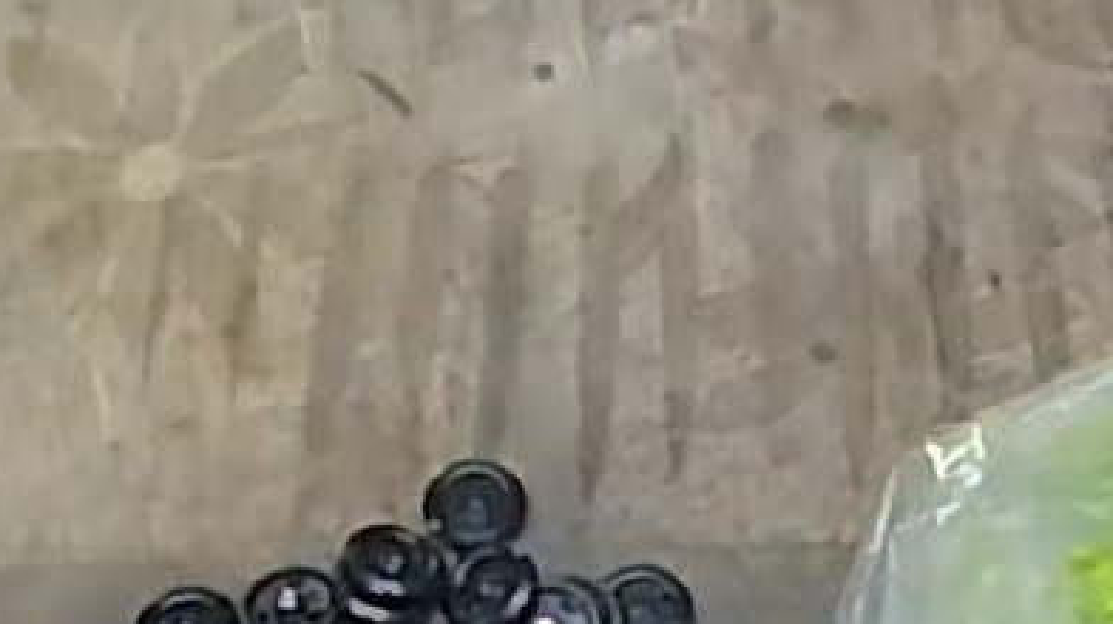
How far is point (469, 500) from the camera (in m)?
0.386
